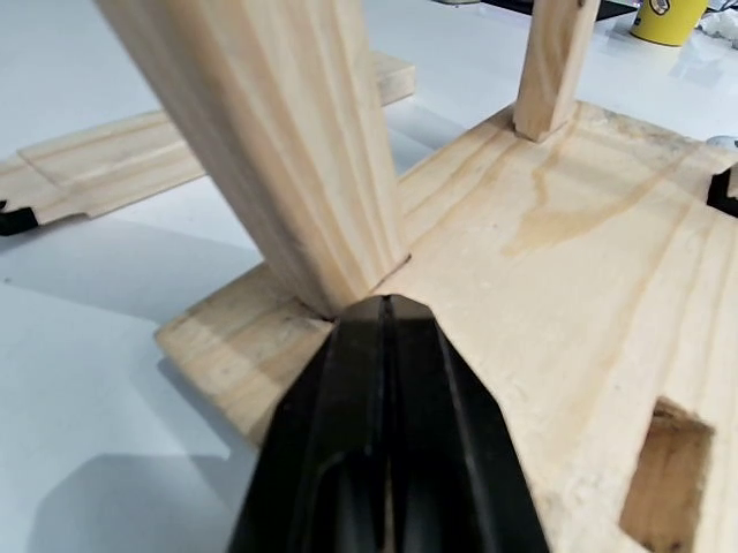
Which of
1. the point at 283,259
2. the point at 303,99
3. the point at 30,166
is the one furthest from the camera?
the point at 30,166

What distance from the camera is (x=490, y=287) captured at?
109 millimetres

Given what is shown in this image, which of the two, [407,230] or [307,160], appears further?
[407,230]

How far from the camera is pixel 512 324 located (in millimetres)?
101

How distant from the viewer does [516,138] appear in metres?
0.167

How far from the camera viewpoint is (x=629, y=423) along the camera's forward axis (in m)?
0.085

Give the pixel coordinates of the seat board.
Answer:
(552, 265)

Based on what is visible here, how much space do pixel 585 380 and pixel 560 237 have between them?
0.180 ft

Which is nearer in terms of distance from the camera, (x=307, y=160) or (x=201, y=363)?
(x=307, y=160)

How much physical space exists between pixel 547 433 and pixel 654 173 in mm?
138

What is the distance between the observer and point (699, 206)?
0.139m

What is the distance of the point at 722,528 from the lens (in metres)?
0.072

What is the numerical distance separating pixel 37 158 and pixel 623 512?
0.819ft

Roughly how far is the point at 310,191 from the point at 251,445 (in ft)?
0.191

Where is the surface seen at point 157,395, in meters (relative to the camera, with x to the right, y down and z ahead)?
(-0.068, 0.032, 0.109)

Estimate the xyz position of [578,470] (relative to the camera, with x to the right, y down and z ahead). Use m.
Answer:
(0.045, 0.039, 0.078)

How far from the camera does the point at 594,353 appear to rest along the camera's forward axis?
96 millimetres

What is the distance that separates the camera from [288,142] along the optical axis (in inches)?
2.54
